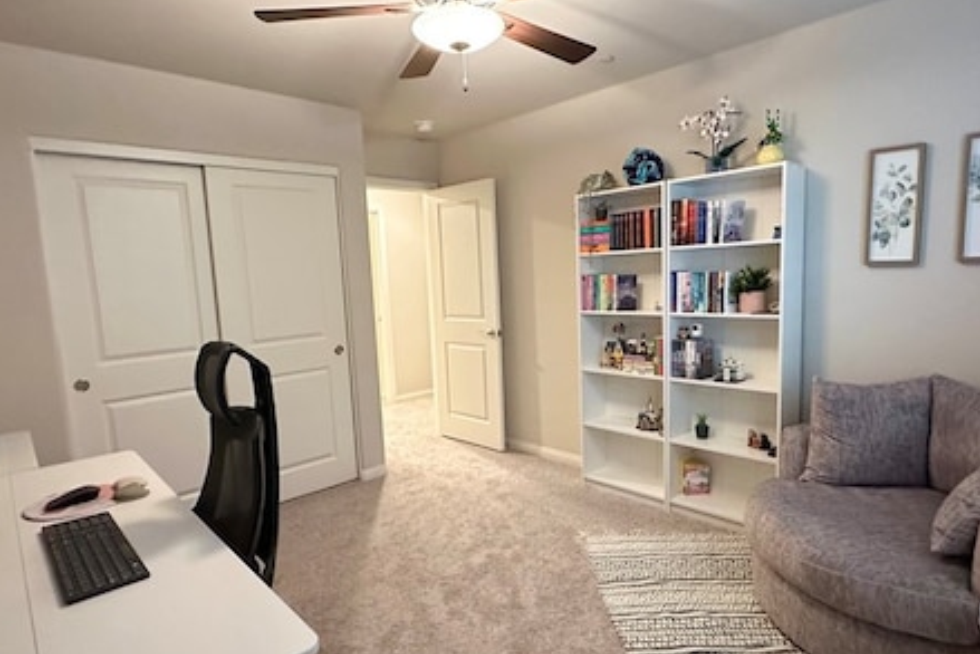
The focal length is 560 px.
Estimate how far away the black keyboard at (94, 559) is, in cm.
129.1
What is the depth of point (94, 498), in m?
1.65
